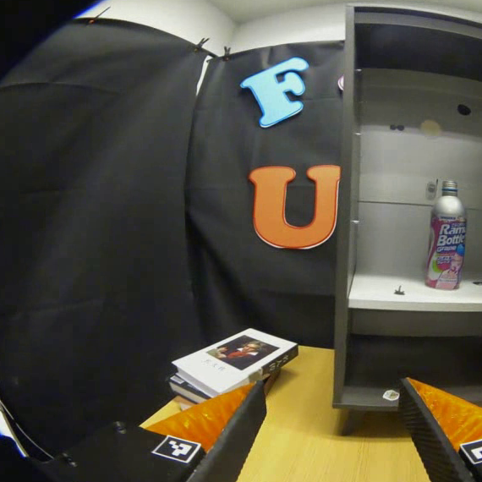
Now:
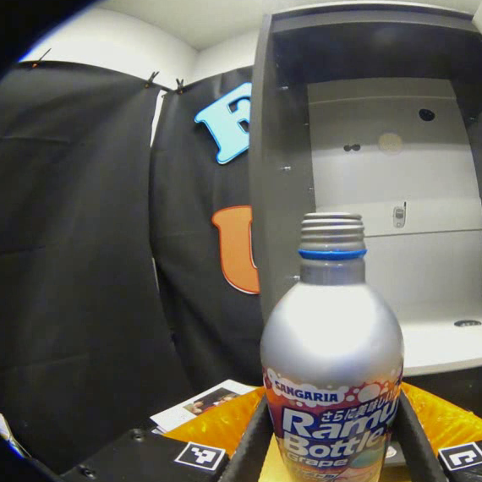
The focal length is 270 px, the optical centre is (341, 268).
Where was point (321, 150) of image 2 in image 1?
[370, 126]
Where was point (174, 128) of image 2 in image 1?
[218, 91]
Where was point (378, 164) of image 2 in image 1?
[418, 144]
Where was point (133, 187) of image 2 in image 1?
[173, 140]
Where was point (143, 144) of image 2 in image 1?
[187, 101]
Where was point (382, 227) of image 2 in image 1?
[416, 197]
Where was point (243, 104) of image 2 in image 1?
[291, 76]
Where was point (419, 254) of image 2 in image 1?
hidden
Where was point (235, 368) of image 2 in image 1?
[252, 318]
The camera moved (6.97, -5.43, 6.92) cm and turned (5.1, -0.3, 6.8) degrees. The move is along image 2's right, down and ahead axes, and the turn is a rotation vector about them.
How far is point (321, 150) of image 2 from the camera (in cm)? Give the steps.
In image 1: (370, 126)
Lens distortion: too large to triangulate
Depth by eye ≈ 49.9 cm
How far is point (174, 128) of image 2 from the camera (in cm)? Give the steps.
In image 1: (218, 91)
Lens distortion: too large to triangulate
Depth by eye ≈ 73.6 cm
